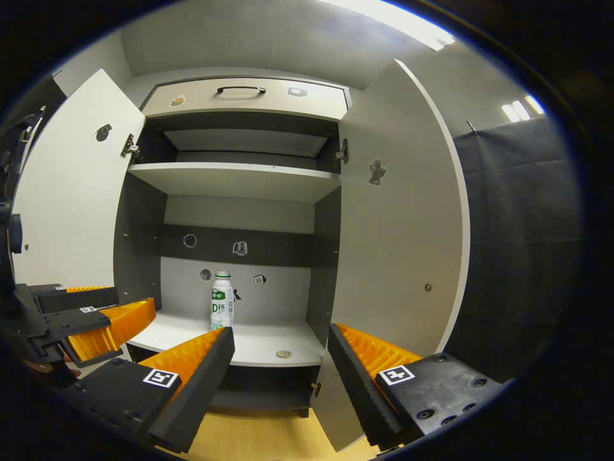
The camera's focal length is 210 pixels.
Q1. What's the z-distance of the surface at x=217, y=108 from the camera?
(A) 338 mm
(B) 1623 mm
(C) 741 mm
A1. A

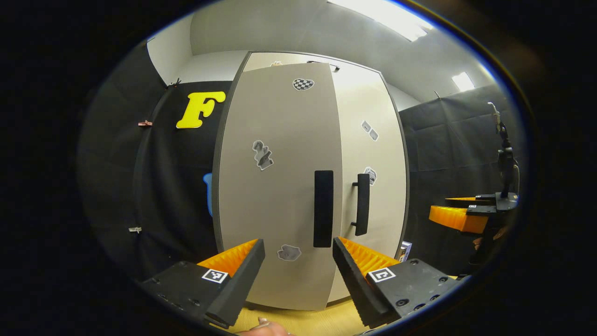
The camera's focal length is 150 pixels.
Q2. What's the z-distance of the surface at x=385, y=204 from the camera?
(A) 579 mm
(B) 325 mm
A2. B

